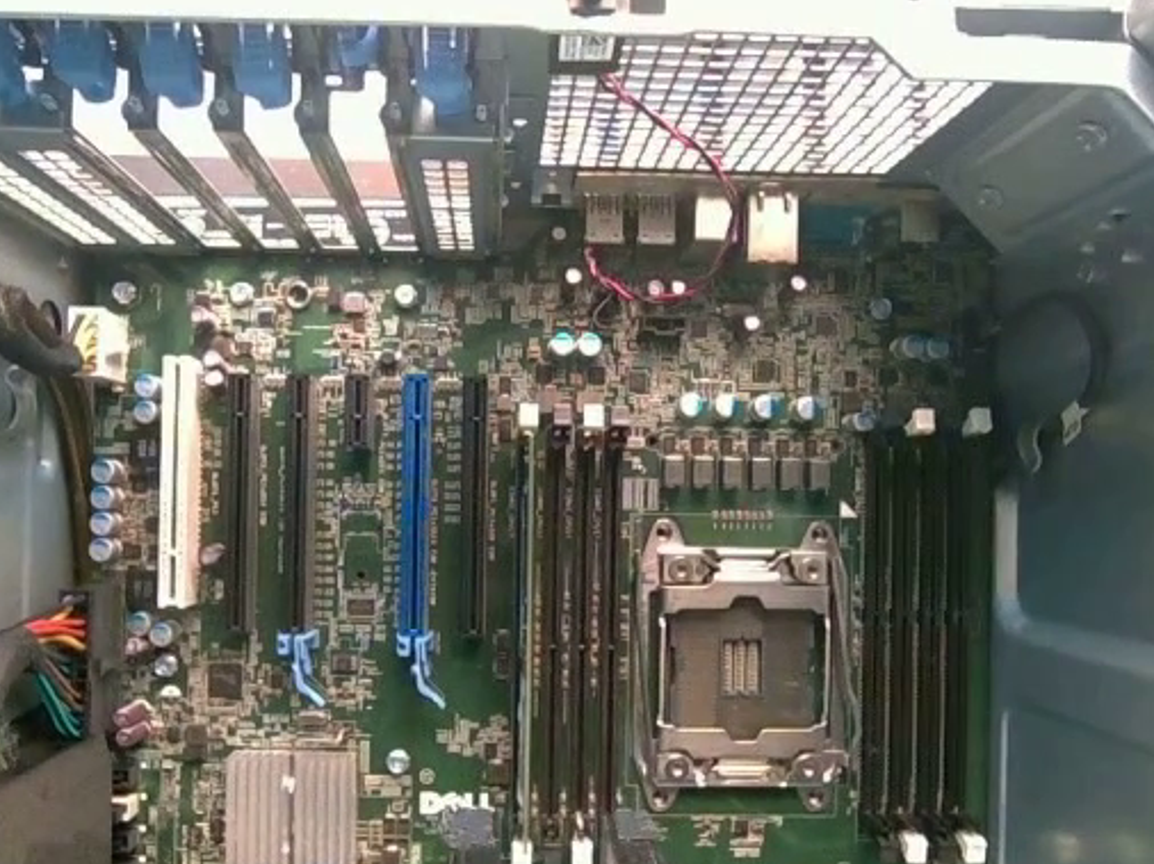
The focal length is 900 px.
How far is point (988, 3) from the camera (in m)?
0.189
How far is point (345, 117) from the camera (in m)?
0.214
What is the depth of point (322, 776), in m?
0.312
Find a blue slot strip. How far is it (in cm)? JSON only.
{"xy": [411, 637], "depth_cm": 31.0}
